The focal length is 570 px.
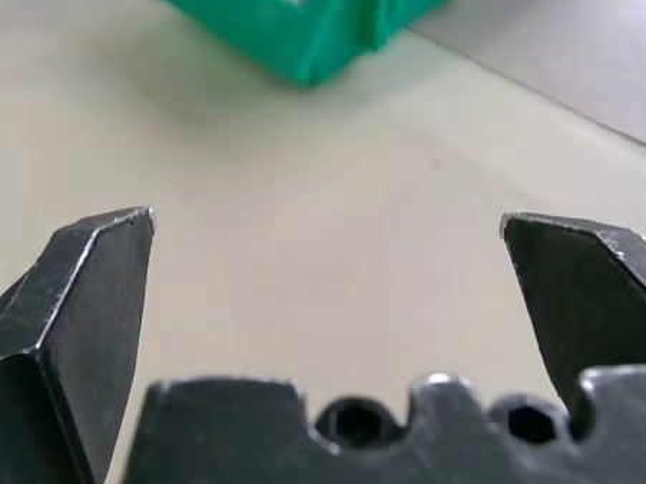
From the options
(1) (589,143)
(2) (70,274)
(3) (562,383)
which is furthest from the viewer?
(1) (589,143)

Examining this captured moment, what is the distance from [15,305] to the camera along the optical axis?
0.207ft

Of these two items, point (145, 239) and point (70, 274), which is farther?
point (145, 239)

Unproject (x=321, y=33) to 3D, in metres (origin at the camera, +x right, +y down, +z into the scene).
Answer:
(-0.001, -0.090, 0.241)

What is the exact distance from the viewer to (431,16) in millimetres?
302

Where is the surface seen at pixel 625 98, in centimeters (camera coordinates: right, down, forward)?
(13.6, -6.5, 25.9)

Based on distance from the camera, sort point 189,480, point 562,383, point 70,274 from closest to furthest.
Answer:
point 189,480 < point 70,274 < point 562,383

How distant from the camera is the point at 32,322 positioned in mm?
60

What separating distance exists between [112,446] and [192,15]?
0.245 m

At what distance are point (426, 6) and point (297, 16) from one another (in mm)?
85

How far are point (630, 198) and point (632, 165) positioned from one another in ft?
0.063

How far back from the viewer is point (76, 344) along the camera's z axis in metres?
0.065

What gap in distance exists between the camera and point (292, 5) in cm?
24.0

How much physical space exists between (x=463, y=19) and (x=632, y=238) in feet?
0.830

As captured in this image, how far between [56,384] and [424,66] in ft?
0.851

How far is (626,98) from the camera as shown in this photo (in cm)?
25.9

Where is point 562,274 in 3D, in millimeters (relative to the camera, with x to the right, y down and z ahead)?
(36, 5, 86)

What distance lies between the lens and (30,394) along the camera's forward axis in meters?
0.059

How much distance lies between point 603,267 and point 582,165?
0.187 m

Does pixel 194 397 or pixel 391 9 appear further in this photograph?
pixel 391 9

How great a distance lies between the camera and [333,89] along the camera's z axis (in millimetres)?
278

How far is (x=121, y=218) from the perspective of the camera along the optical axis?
0.281ft

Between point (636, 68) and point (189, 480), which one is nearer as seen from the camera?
point (189, 480)
